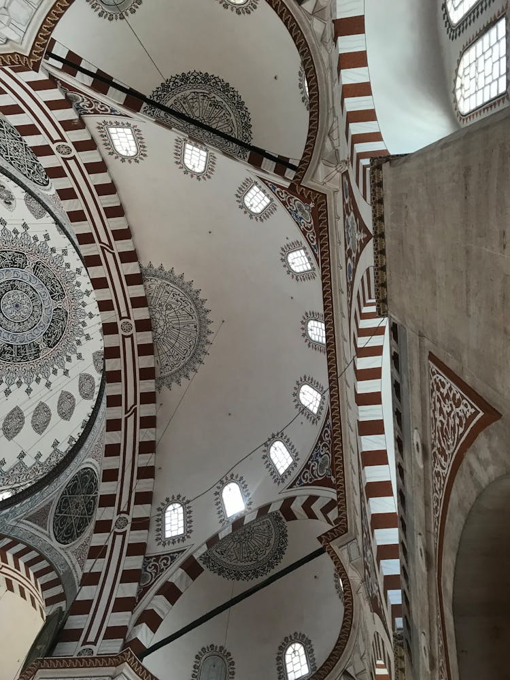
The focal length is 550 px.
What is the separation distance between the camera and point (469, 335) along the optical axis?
97.4 inches

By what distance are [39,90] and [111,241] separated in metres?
2.62

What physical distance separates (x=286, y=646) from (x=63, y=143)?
28.9 feet

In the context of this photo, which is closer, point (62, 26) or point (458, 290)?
point (458, 290)

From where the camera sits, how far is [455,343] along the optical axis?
8.79ft

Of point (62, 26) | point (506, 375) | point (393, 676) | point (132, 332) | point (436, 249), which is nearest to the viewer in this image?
point (506, 375)

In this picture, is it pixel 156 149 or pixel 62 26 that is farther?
pixel 156 149

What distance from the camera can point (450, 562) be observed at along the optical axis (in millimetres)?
3125

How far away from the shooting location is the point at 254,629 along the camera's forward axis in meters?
9.68

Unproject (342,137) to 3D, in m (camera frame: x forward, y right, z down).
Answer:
(5.43, 0.86, -1.98)

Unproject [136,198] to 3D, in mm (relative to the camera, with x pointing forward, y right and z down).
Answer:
(8695, -1862, -2215)

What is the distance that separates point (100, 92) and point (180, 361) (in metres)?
4.70

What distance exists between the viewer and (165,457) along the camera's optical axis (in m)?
9.68

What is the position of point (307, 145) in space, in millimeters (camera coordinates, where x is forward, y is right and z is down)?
(5902, 561, -2068)

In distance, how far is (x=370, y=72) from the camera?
503 cm

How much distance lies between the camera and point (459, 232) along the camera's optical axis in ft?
8.03

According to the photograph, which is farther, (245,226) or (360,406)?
(245,226)

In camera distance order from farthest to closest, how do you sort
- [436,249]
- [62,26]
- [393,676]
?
[62,26], [393,676], [436,249]

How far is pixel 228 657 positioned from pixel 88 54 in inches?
370

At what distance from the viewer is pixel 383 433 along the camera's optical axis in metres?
6.04

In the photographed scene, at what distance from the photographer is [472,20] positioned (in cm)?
441

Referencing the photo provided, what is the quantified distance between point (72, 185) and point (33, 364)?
4020 millimetres

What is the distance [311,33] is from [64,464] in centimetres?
811
